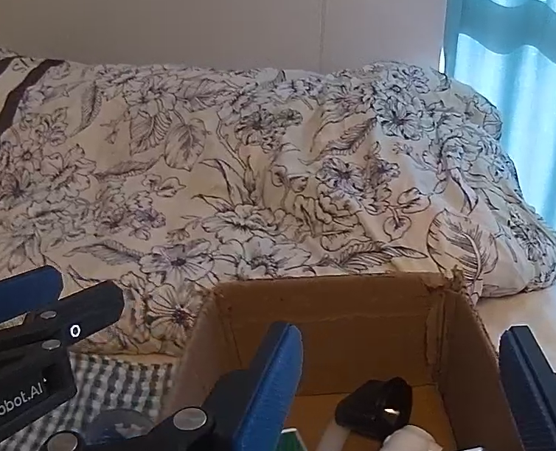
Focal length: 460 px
depth at point 453,208:
54.8 centimetres.
farther item, point 63,345 vs point 83,16:
Point 83,16.
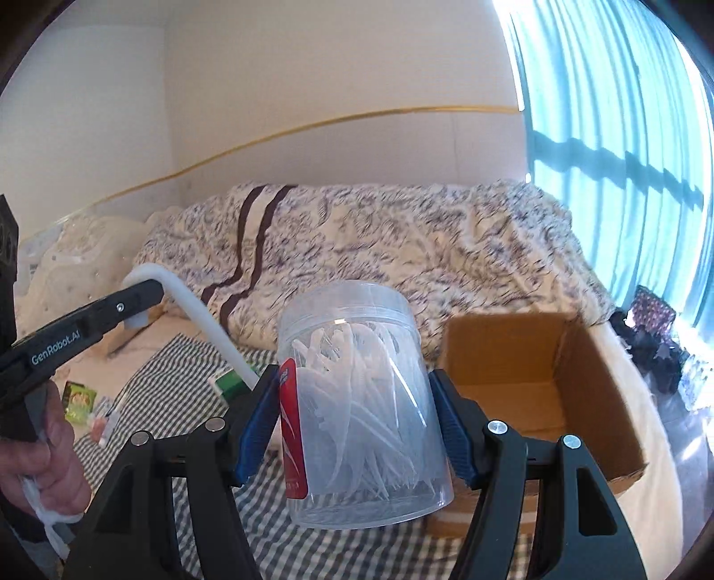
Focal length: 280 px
depth at point 233,147:
128.0 centimetres.
farther item, point 523,259 vs point 281,257:
Point 281,257.
